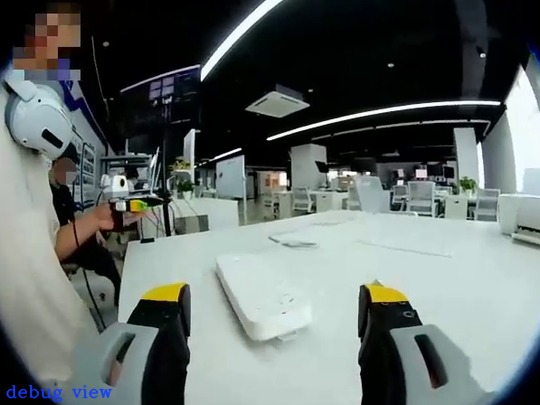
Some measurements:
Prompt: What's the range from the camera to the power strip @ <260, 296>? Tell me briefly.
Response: Roughly 19.8 centimeters from the viewpoint.

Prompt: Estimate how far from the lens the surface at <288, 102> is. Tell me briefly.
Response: 318.2 centimeters, roughly.

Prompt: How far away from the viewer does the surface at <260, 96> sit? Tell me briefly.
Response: About 304.1 centimeters from the camera.

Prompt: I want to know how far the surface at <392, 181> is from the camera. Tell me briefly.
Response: Roughly 480.5 centimeters from the viewpoint.

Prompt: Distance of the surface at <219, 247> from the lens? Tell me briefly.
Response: Approximately 50.5 centimeters.

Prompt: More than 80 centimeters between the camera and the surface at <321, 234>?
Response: nope

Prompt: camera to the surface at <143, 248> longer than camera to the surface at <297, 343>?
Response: yep

